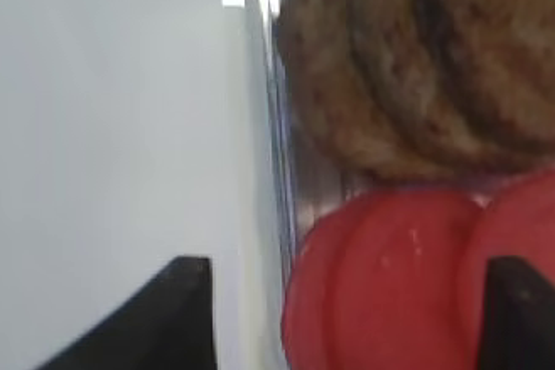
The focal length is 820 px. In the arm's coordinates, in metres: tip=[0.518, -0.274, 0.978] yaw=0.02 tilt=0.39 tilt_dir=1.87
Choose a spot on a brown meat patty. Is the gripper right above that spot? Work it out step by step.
Brown meat patty: pixel (339, 115)
Where the gripper would land: (389, 237)
Gap right in the picture ~ -0.013 m
Gap up in the picture ~ 0.033 m
Picture right, in the arm's axes = (cos(yaw), sin(yaw)) = (cos(0.02), sin(0.02)) = (1.000, 0.020)
Picture up, in the arm's axes = (-sin(yaw), cos(yaw)) = (-0.020, 1.000)
Move = gap right * picture right + gap up * picture up = -0.013 * (1.000, 0.020) + 0.033 * (-0.020, 1.000) = (-0.014, 0.033) m
Goal = tip + move = (0.518, -0.274) + (-0.014, 0.033) = (0.504, -0.241) m
Distance to move = sqrt((-0.014)**2 + 0.033**2) = 0.036 m
Lined up (within 0.02 m)? 0.036 >= 0.02, so no
